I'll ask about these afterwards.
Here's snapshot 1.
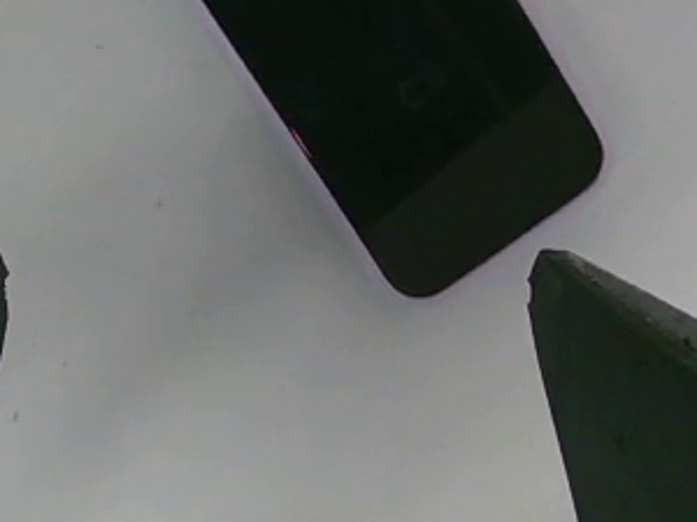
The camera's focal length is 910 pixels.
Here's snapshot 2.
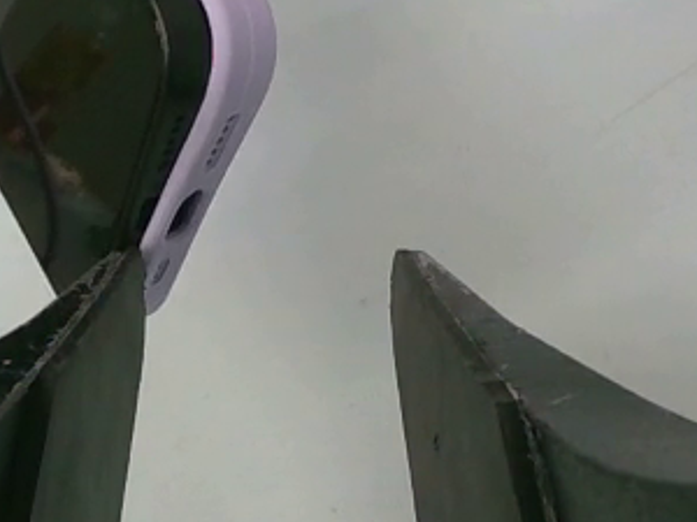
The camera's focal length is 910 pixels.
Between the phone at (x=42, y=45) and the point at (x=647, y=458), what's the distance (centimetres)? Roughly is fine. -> About 11 cm.
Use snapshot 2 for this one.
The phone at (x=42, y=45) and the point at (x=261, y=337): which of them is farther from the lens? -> The point at (x=261, y=337).
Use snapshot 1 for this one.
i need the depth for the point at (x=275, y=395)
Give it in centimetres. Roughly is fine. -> About 25 cm.
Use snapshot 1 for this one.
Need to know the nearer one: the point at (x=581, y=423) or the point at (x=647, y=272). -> The point at (x=581, y=423).
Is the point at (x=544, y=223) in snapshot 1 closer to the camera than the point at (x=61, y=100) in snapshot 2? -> No.
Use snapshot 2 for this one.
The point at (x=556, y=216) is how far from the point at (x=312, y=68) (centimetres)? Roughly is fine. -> About 14 cm.
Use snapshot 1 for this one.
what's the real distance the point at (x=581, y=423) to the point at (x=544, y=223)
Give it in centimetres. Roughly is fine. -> About 13 cm.
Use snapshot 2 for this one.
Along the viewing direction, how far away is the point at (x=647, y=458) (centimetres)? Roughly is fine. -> About 7 cm.
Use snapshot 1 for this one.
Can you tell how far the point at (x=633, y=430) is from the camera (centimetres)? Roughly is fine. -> About 11 cm.
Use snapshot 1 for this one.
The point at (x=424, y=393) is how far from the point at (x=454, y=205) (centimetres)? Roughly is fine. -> About 5 cm.
